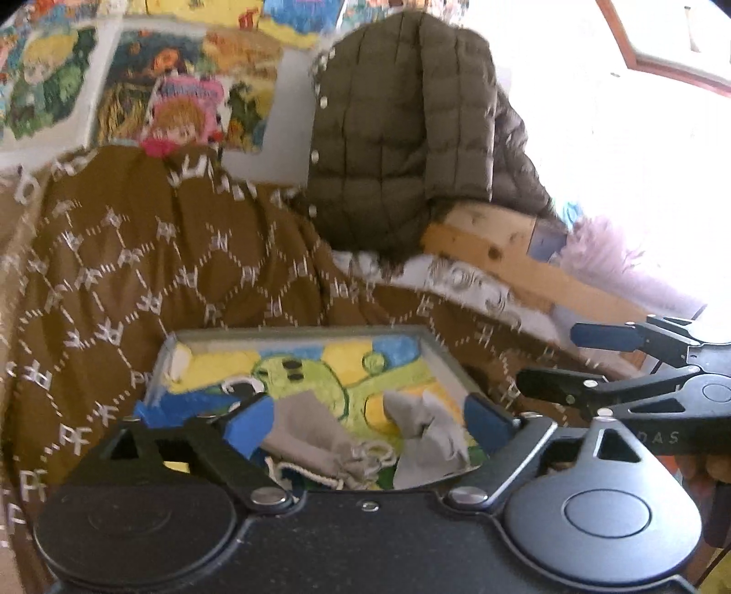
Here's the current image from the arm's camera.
which one is more distant the olive quilted jacket at (402,137) or the crumpled pale grey cloth at (429,430) The olive quilted jacket.
what depth is the shallow grey box at (297,332) at
Round it. Roughly 46 cm.
Based on this photo, what's the distance between the shallow grey box at (297,332) and pixel (534,129)? Round it. Roughly 207 cm.
Check which of pixel (262,454) and pixel (541,293) is farther from the camera. Pixel (541,293).
distance from the beige-grey drawstring pouch at (310,439) to the olive quilted jacket at (402,137)? Round it. Roughly 68 cm.
Relative to the camera, is pixel (149,419) nearer than pixel (534,129)? Return a boolean. True
Which is closer to where the photo was taken from, the beige-grey drawstring pouch at (310,439) or pixel (630,272)? The beige-grey drawstring pouch at (310,439).
